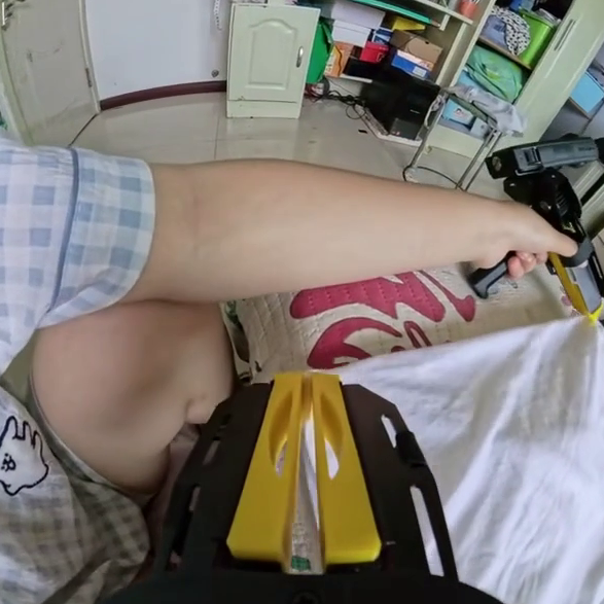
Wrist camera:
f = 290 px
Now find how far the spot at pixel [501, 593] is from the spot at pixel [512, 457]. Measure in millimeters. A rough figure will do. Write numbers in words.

one hundred four millimetres

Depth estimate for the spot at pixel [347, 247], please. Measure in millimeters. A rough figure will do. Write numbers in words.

one hundred seventy-six millimetres

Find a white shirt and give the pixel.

[525, 457]

